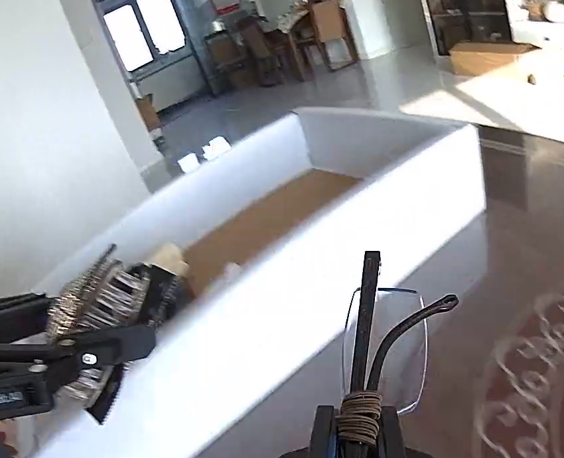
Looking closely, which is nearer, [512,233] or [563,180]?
[512,233]

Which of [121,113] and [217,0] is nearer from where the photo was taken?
[121,113]

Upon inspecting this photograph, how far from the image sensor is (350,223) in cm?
30.8

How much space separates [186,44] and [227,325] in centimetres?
555.1

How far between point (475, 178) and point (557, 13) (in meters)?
2.799

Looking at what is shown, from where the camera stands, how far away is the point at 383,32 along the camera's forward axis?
166.77 inches

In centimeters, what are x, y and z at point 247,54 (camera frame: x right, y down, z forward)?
(-49.3, -220.6, 482.1)

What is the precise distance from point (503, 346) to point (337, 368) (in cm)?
13.3

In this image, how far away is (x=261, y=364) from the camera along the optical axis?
29.7 centimetres

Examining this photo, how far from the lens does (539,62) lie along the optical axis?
7.412ft

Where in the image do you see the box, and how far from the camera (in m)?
(280, 283), 0.288 m

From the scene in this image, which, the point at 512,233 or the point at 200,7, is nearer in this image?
the point at 512,233

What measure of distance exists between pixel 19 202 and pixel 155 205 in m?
1.747

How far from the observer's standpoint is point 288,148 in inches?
23.78

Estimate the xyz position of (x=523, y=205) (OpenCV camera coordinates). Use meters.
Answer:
(0.262, -0.036, 0.398)

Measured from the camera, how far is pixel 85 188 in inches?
78.64

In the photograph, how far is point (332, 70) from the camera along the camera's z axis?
4278 millimetres

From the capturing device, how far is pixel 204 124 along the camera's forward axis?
164.15 inches
